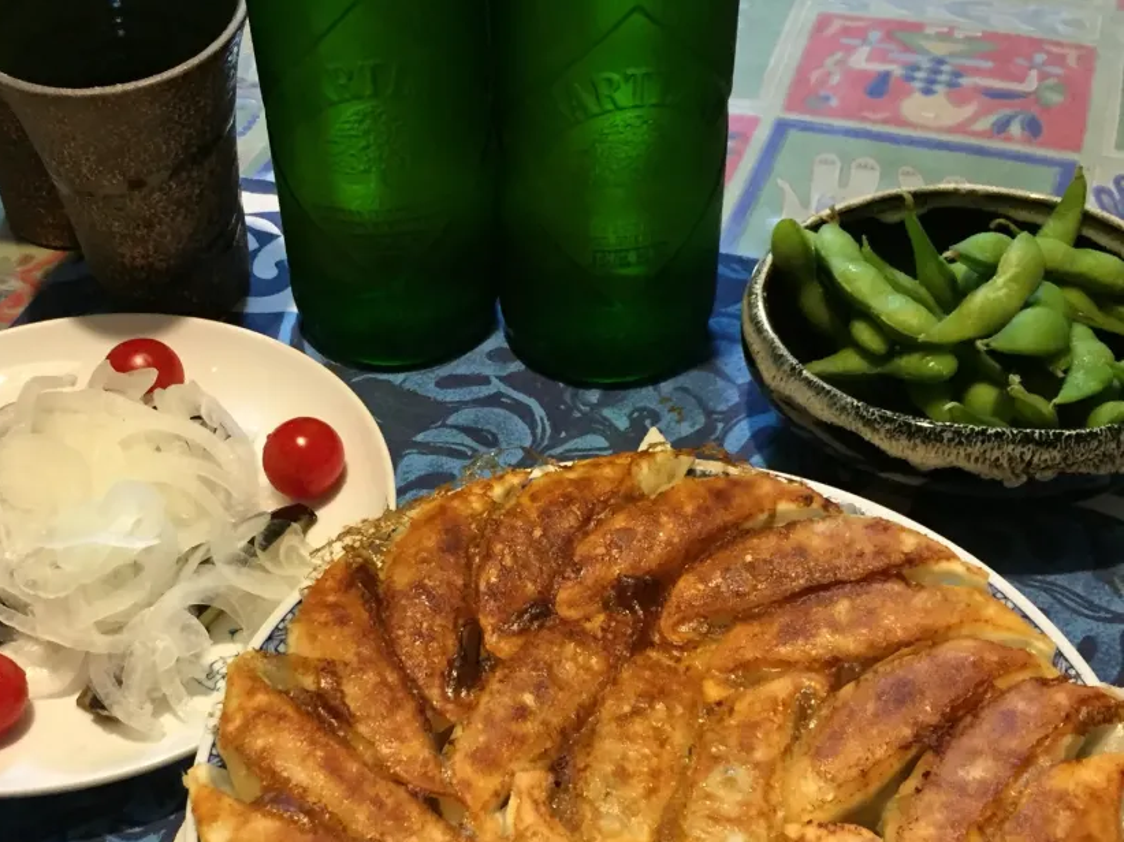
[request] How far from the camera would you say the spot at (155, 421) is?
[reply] about 572 mm
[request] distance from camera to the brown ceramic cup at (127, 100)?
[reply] about 576 mm
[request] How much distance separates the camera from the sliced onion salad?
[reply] about 535 mm
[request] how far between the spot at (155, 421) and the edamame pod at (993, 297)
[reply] about 247 mm
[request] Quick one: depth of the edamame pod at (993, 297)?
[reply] about 542 mm
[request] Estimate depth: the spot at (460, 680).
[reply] about 469 mm
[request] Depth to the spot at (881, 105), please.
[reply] about 742 mm
